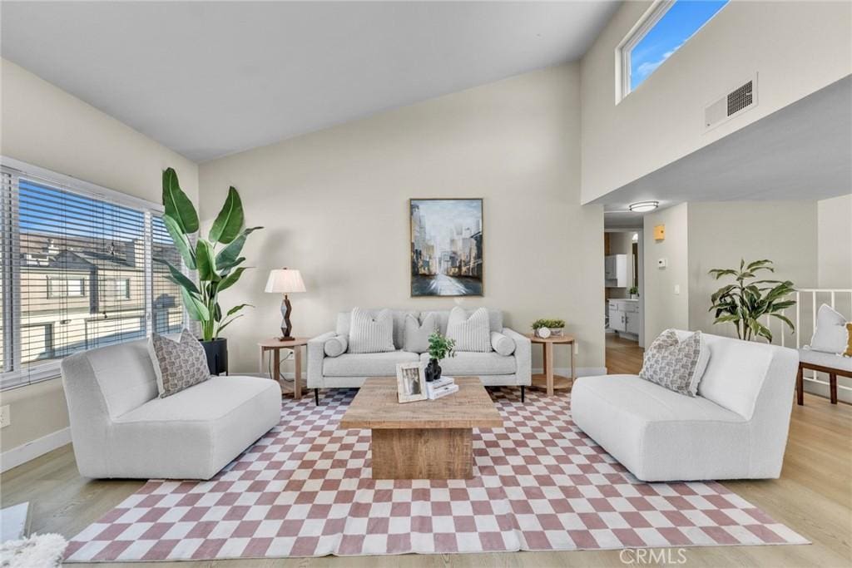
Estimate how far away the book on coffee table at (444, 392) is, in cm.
269.7
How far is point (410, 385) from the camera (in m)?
2.65
